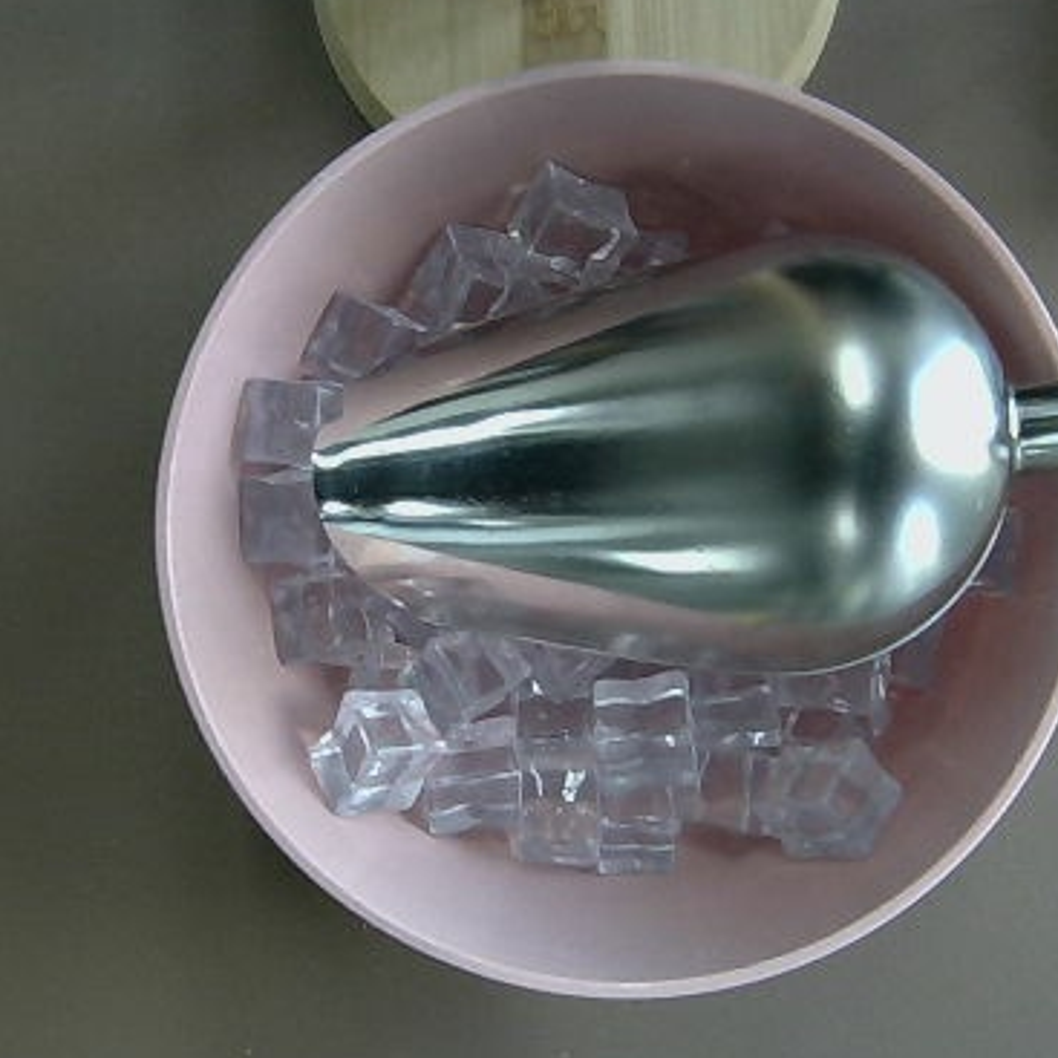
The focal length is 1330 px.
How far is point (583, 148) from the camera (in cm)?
31.0
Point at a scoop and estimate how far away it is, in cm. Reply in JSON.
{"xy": [745, 468], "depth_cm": 26.8}
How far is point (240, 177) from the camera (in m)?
0.39
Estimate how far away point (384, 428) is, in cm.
29.8
